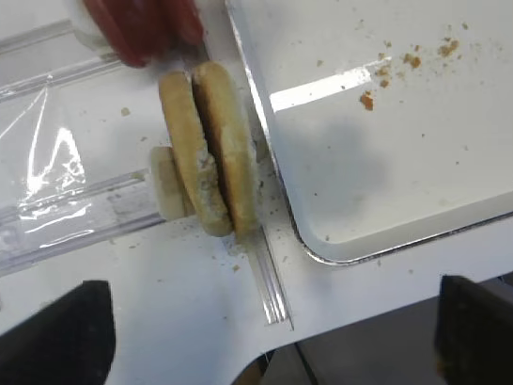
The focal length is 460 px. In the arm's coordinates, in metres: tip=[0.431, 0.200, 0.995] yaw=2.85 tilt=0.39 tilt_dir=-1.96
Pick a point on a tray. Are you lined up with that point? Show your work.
Tray: pixel (462, 146)
Where the gripper would land: (261, 250)
Gap right in the image ≈ 0.130 m
Gap up in the image ≈ 0.065 m
Image right, in the arm's axes = (cos(yaw), sin(yaw)) = (cos(2.85), sin(2.85)) = (-0.958, 0.287)
Image up, in the arm's axes = (-sin(yaw), cos(yaw)) = (-0.287, -0.958)
Move = gap right · image right + gap up · image up = 0.130 · (-0.958, 0.287) + 0.065 · (-0.287, -0.958) = (-0.143, -0.025) m
New position = tip + move = (0.431, 0.200) + (-0.143, -0.025) = (0.288, 0.175) m
Distance to move = √((-0.143)² + (-0.025)²) = 0.145 m
Lined up (within 0.02 m)? 0.145 ≥ 0.02, so no
